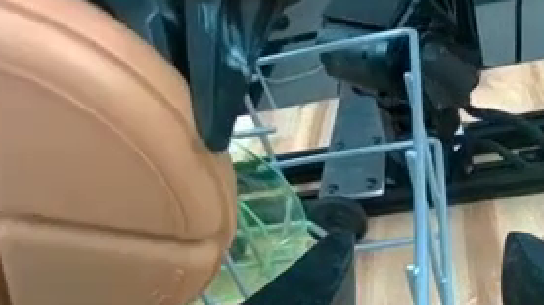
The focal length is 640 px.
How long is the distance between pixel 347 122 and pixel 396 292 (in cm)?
15.6

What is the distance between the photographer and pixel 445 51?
15.14 inches

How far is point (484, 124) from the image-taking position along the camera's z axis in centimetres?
48.2

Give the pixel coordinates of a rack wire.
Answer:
(419, 217)

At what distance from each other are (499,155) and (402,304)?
0.141 metres

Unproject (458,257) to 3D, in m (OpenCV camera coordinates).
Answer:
(0.127, 0.071, 0.415)

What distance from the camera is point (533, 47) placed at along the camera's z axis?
6.231ft

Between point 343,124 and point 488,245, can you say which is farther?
point 343,124

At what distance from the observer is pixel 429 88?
0.387 meters

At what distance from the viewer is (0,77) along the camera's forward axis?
7.70 inches

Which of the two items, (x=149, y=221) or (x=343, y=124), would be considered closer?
(x=149, y=221)

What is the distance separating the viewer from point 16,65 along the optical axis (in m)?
0.195

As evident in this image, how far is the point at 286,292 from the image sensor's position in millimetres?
80

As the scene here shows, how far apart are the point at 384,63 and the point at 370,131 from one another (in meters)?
0.120

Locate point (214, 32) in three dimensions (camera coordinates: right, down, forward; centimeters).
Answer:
(-1.9, -4.1, 22.1)

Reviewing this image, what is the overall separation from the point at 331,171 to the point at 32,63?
321 mm

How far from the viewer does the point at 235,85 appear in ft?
0.742

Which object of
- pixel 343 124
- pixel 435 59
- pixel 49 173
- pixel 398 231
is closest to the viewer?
pixel 49 173
